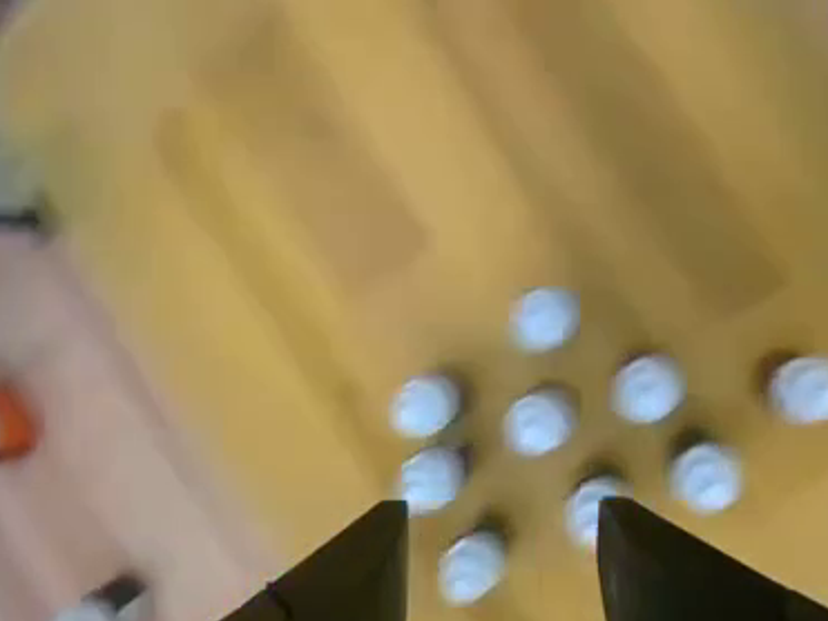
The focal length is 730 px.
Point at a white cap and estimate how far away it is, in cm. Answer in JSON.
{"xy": [811, 383], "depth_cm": 19.3}
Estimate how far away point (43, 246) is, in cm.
28.3
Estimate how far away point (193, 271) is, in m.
0.269
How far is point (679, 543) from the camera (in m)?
0.087
